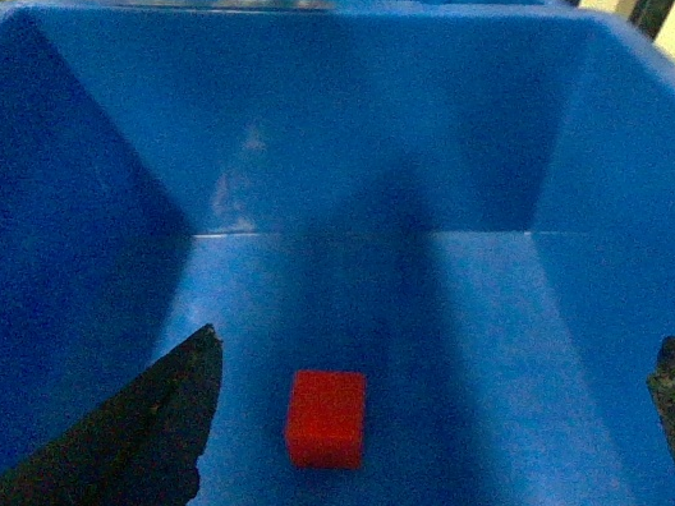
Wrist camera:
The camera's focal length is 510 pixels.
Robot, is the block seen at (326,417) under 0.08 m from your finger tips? no
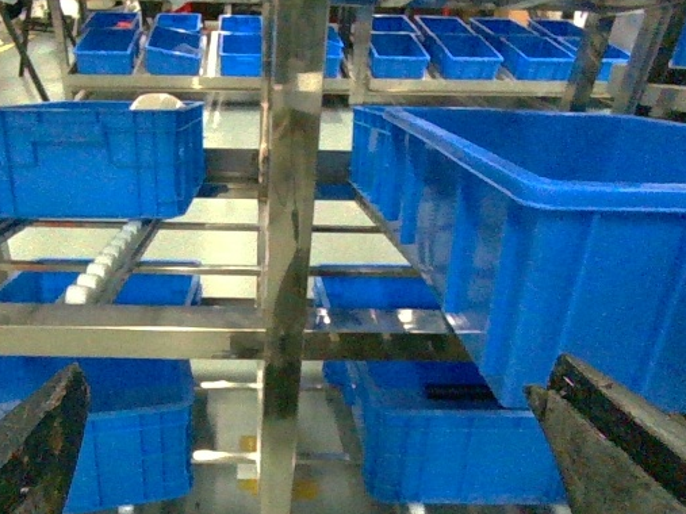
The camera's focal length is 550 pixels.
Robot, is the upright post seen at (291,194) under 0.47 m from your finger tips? yes
